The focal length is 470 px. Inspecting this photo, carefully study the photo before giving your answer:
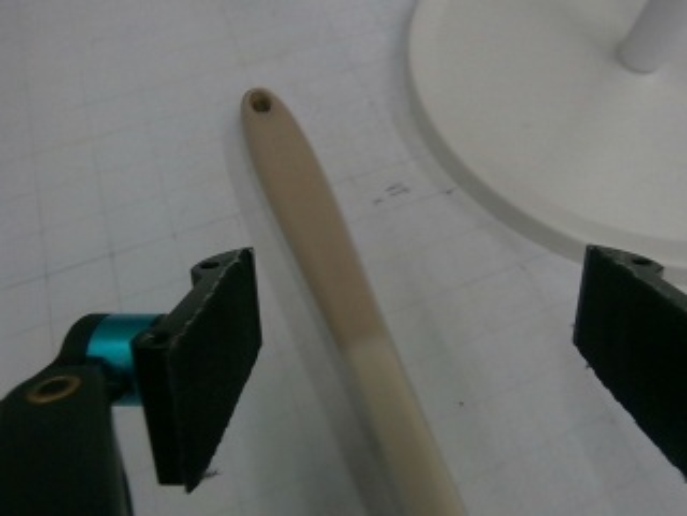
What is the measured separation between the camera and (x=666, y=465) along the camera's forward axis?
140 mm

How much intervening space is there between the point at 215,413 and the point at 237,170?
0.129 m

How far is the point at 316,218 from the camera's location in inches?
6.41

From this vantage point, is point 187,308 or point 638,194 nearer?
point 187,308

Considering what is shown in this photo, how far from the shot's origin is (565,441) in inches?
5.69

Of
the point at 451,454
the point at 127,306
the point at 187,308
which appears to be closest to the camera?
the point at 187,308

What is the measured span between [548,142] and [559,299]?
0.208ft

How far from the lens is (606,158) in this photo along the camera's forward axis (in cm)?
17.8

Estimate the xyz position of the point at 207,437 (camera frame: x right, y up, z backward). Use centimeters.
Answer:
(-2.2, -3.0, -7.8)

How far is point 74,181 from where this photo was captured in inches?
7.58

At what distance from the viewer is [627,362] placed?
85mm

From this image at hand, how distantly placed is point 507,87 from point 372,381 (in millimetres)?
137

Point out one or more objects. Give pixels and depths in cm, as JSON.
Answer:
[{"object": "beige wooden-handled slotted spatula", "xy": [344, 280], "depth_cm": 15.2}]

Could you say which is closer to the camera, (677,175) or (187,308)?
(187,308)

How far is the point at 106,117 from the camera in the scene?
207 millimetres

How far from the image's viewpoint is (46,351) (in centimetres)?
16.2

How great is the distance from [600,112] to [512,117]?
0.038 m

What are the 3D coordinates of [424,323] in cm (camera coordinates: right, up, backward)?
(2.8, -2.3, -16.3)
